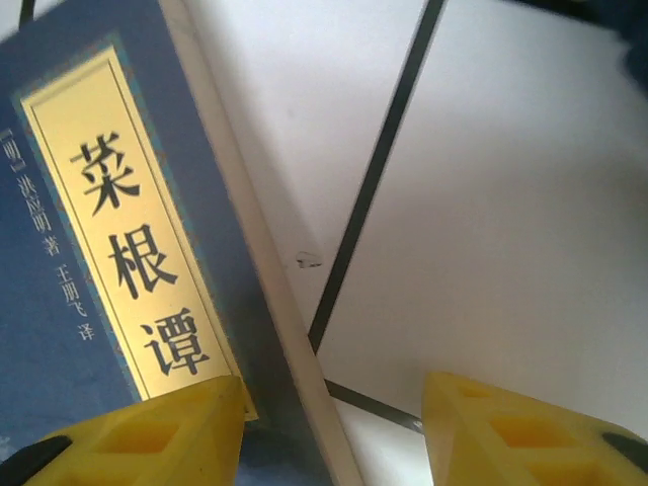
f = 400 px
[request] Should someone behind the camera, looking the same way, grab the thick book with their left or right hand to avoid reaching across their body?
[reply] left
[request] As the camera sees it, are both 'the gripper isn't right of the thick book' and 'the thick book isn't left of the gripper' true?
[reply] no
